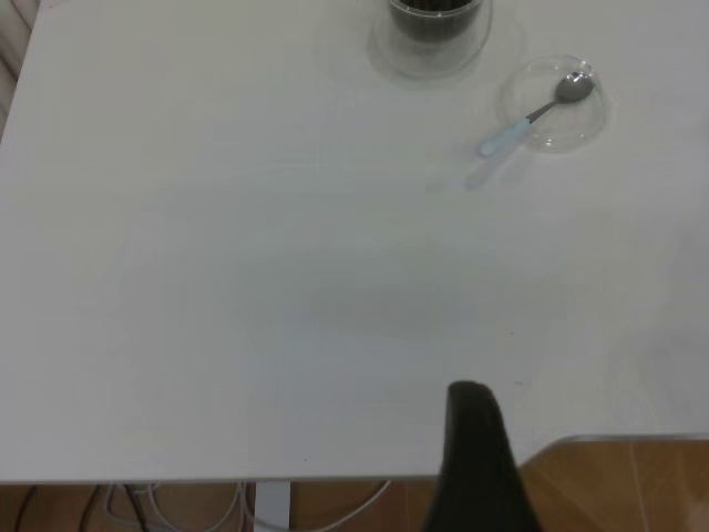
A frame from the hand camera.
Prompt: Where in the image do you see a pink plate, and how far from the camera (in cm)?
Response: No pink plate visible

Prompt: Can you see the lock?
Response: No

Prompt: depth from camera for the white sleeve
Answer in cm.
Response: Not in this picture

Prompt: how far away is the spot at [295, 216] from the camera in this shot
Answer in cm.
Response: 54.3

Prompt: Check whether the camera can see a spoon.
Response: Yes

